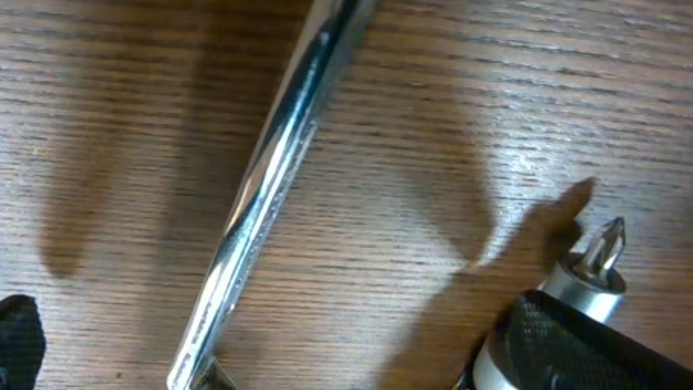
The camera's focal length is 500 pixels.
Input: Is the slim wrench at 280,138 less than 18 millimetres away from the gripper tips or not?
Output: no
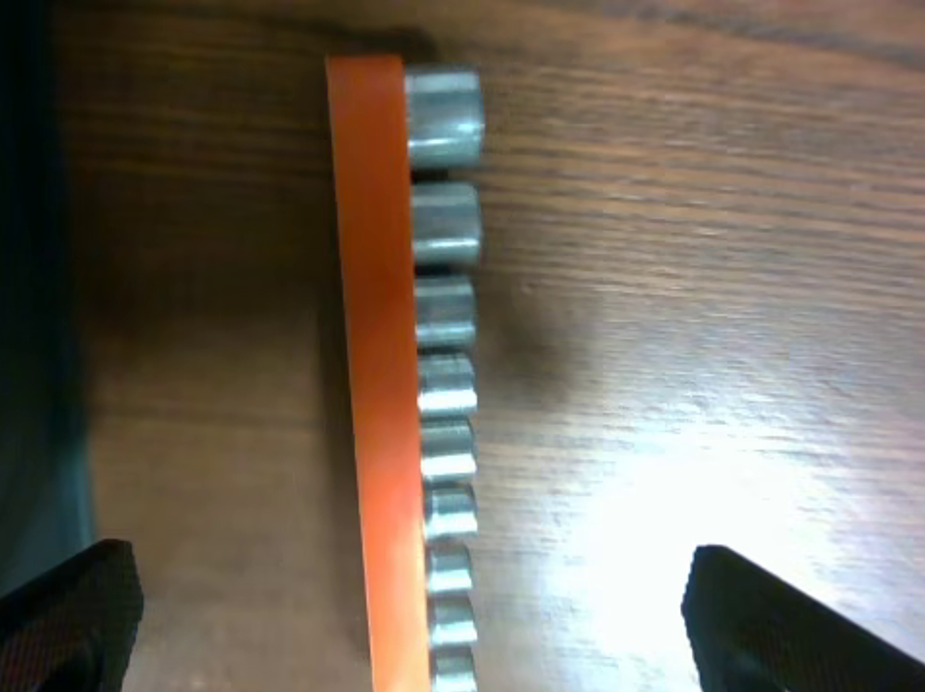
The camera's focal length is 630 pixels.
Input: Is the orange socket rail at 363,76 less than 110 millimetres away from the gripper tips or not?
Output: yes
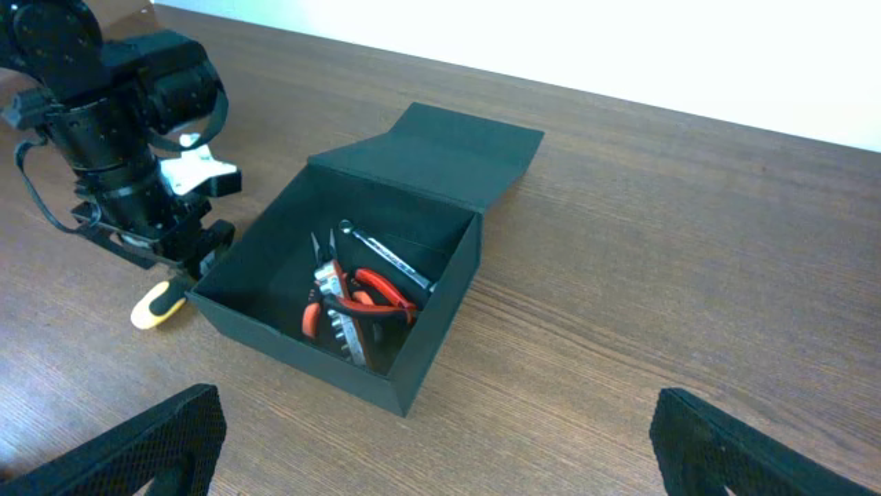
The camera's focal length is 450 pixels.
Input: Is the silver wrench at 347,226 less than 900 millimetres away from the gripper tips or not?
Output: yes
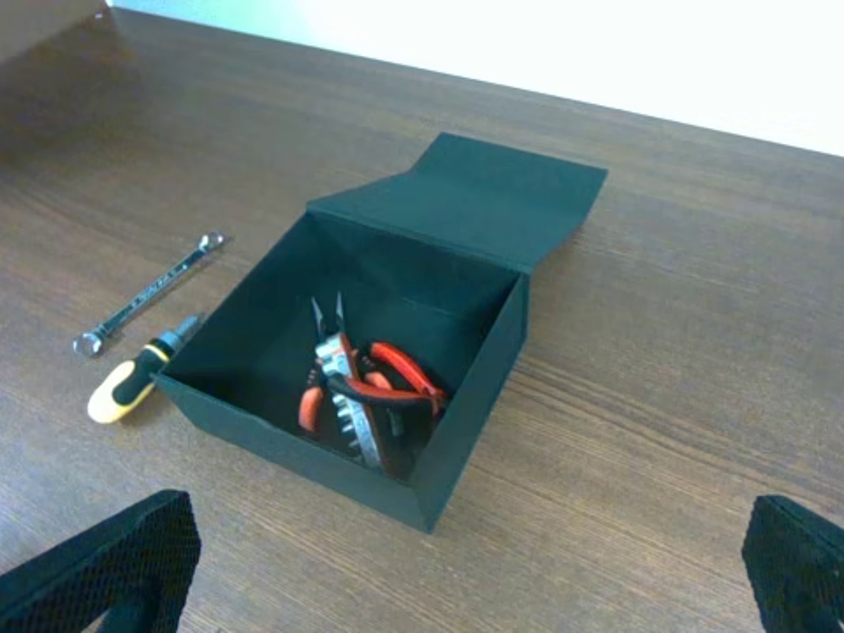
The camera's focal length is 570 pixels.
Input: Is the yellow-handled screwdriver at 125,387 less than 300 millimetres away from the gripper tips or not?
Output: no
